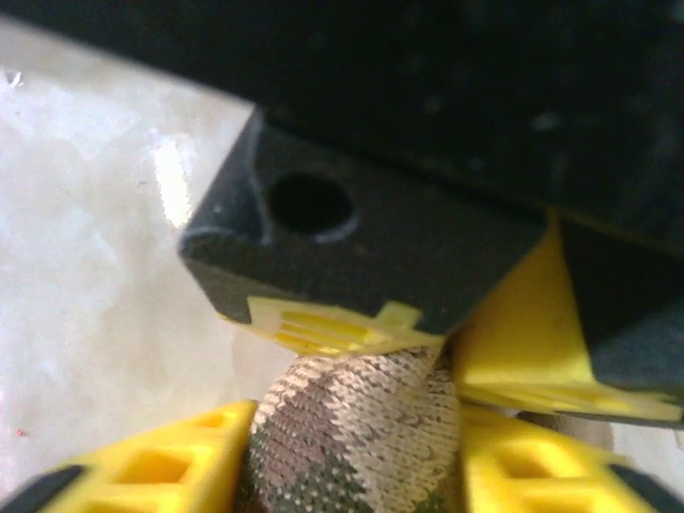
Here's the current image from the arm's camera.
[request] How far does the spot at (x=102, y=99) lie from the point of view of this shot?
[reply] It's roughly 0.113 meters from the lens.
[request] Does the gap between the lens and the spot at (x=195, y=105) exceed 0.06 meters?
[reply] Yes.
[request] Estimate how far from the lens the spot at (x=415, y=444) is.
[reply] 0.066 meters, roughly.
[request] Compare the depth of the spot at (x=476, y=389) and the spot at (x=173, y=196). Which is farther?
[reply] I think the spot at (x=173, y=196).
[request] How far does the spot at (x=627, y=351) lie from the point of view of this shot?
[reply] I'd say 0.043 meters.
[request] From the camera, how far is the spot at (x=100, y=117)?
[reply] It's about 0.112 meters away.
